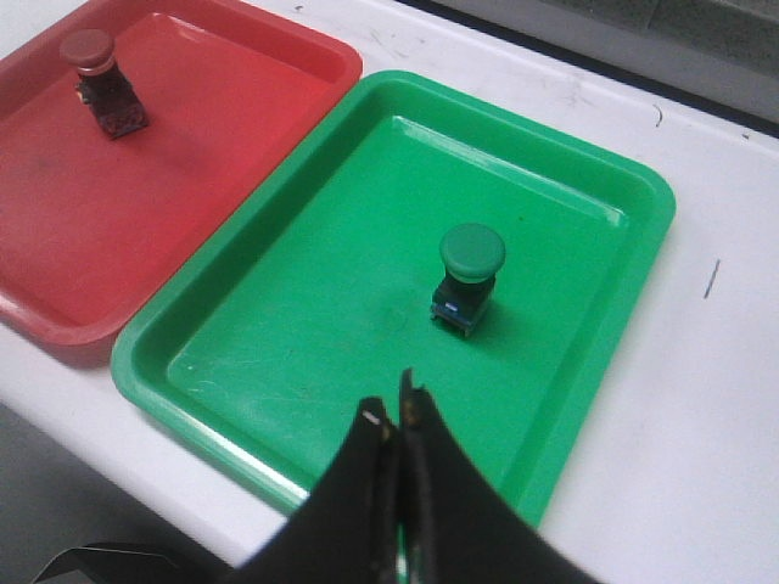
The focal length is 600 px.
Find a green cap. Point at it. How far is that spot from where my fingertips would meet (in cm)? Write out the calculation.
Where the fingertips would meet: pixel (401, 442), depth ≈ 11.7 cm
Green cap: pixel (471, 248), depth ≈ 34.3 cm
Forward = object depth - fingertip depth = 34.3 - 11.7 = 22.6 cm
Right of the fingertips ≈ 4.6 cm
Down from the fingertips ≈ -4.9 cm
Total distance = sqrt(forward^2 + right^2 + down^2) = sqrt(22.6^2 + 4.6^2 + (-4.9)^2) = 23.6 cm
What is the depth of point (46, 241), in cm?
42.8
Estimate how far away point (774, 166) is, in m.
0.485
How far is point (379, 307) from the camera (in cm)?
40.5
